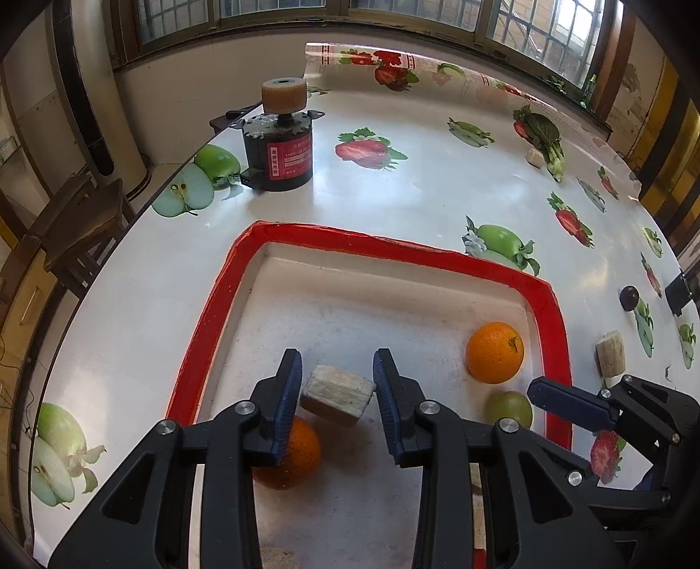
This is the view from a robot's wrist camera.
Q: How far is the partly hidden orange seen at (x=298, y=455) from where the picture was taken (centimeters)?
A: 9.0 cm
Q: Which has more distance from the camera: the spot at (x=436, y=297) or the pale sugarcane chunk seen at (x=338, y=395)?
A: the spot at (x=436, y=297)
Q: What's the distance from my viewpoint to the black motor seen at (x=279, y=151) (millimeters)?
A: 183 mm
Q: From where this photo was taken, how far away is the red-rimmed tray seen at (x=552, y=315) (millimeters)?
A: 135 mm
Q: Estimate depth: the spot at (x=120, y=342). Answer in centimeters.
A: 12.9 cm
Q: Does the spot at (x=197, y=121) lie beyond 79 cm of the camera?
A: yes
